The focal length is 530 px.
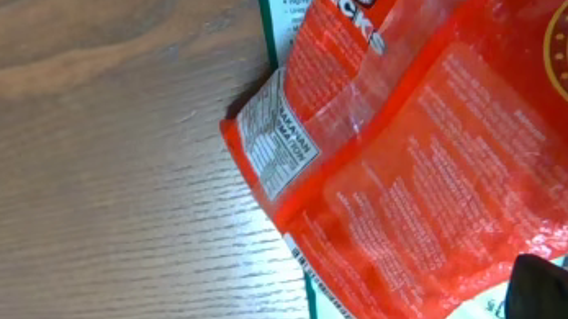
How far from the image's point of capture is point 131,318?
285mm

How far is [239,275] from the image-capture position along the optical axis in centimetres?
25.8

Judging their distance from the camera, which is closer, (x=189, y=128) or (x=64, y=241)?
(x=189, y=128)

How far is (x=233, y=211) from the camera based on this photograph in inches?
9.64

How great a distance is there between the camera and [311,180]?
160 mm

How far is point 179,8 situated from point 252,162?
0.258 ft

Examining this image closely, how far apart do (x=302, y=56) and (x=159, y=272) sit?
0.511 feet

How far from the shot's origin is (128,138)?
24.3cm

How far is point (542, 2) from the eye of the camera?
114mm

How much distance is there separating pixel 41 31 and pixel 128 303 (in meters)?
0.147

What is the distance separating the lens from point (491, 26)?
117 millimetres

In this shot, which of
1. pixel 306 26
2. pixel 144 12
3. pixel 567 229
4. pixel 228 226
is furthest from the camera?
pixel 228 226

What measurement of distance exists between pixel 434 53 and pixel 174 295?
19.7cm

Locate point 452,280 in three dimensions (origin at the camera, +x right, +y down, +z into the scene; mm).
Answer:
(40, 29, 135)

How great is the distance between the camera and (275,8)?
19.8 centimetres

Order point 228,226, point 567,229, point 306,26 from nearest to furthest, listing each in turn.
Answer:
point 567,229 < point 306,26 < point 228,226

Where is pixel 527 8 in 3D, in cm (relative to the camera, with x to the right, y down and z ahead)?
(5.1, -3.2, 11.5)

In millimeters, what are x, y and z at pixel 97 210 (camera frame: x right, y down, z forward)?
(-95, 26, 264)

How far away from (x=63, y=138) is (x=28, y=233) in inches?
2.62

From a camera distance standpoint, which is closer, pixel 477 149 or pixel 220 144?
pixel 477 149

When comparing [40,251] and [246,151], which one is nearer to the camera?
[246,151]

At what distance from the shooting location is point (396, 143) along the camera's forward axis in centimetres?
13.7

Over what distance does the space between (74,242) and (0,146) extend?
6.4cm
